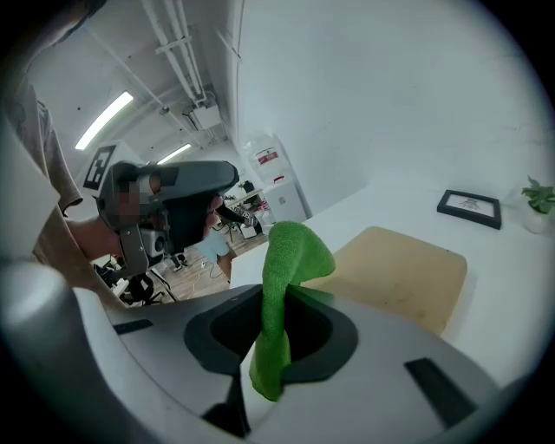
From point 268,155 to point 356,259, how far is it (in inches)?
44.32

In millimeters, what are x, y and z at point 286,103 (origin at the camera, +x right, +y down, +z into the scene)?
(64, -745, 684)

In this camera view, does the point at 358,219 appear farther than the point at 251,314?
Yes

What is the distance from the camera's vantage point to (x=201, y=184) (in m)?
0.12

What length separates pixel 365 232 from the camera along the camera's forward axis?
0.20 meters

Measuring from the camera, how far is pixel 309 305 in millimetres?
69

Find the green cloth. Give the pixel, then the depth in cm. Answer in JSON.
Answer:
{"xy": [293, 251], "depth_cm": 10.4}

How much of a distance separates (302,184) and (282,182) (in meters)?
0.18

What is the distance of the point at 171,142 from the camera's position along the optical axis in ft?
10.70

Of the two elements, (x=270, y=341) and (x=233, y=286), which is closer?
(x=270, y=341)

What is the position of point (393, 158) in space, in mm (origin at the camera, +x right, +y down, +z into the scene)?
(389, -203, 329)

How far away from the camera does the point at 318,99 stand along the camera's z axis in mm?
462

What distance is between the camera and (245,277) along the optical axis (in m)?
0.31

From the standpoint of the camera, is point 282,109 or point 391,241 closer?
point 391,241

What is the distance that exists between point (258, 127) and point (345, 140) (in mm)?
1271

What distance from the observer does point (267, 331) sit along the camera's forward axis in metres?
0.09

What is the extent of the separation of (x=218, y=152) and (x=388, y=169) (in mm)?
5488

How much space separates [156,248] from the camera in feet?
0.37
